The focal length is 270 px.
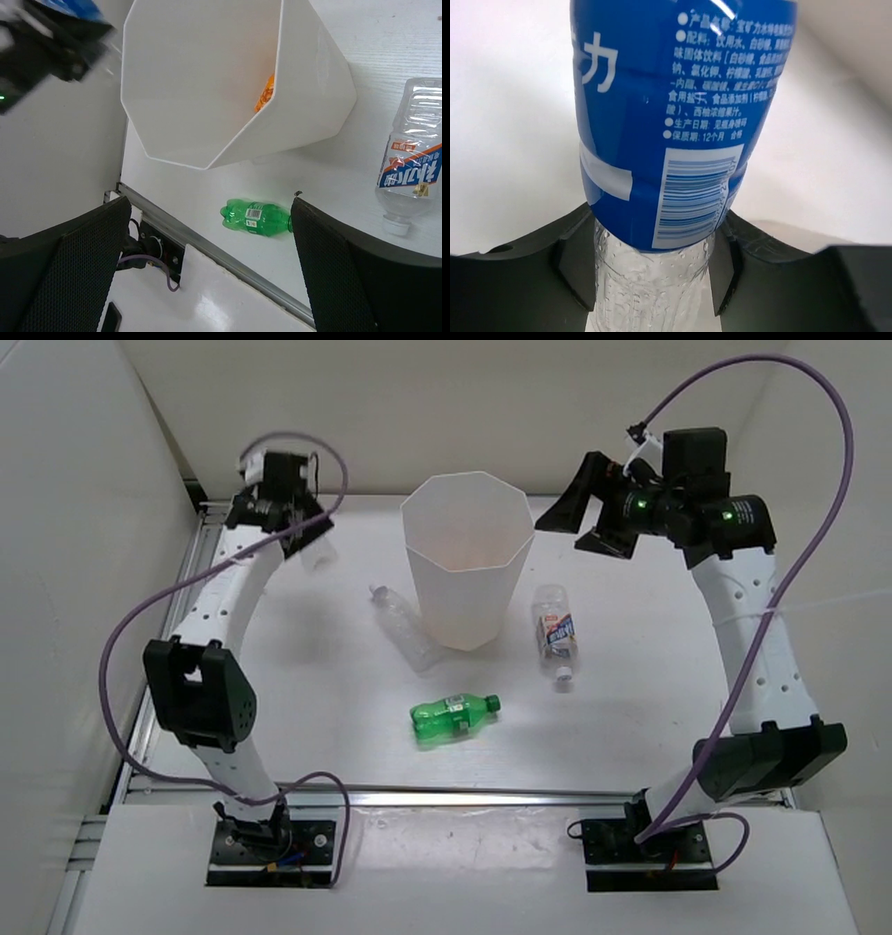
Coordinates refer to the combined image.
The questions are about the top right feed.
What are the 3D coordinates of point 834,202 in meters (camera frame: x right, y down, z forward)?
(0.303, 0.060, 0.480)

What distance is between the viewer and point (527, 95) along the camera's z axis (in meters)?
0.32

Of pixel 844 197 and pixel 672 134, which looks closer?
pixel 672 134

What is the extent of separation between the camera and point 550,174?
335mm

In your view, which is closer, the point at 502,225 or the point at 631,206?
the point at 631,206

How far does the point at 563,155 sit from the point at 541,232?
10.39 inches

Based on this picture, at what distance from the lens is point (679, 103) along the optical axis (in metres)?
0.07

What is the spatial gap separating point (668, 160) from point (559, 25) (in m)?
0.32

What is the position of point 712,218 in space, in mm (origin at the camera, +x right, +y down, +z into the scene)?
(16, 18, 95)

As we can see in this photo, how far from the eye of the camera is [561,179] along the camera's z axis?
33.9cm

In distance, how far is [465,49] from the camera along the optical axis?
0.30 meters

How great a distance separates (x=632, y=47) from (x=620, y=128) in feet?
0.07

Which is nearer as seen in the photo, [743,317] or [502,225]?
[743,317]

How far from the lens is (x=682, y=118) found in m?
0.07

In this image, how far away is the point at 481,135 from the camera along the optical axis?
310 millimetres

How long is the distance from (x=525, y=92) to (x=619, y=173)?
294 millimetres

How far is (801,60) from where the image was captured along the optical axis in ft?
1.41
